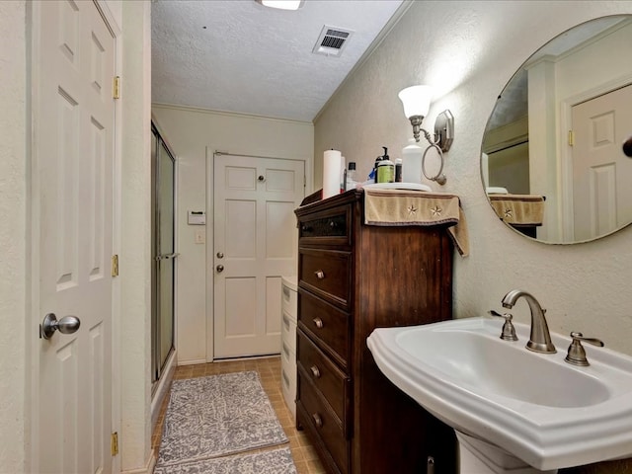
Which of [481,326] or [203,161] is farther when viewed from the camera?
[203,161]

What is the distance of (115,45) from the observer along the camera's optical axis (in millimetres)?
1387

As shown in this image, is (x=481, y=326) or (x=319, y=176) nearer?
(x=481, y=326)

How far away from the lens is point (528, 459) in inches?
20.3

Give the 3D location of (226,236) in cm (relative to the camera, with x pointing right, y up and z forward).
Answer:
(-90, 0, 312)

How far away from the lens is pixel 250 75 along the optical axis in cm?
240

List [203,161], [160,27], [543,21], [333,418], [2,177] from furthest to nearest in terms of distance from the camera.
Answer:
[203,161]
[160,27]
[333,418]
[543,21]
[2,177]

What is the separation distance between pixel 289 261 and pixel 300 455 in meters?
1.87

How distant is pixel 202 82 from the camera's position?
2516mm

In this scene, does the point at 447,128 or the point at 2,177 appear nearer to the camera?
the point at 2,177

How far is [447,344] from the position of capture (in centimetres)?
106

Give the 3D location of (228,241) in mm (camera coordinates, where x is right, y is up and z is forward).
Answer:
(-879, -45, 3125)

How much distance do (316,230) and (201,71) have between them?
168 centimetres

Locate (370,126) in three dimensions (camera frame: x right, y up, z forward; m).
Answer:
(0.37, 0.74, 2.09)

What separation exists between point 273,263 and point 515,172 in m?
2.50

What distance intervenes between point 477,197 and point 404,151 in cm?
41

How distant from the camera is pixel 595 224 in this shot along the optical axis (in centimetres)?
86

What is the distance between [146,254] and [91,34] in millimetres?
930

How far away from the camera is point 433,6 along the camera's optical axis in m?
1.48

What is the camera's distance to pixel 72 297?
101 cm

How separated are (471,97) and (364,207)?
68 cm

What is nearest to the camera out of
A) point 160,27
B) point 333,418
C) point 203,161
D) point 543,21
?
point 543,21

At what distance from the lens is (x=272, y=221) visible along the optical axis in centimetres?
325
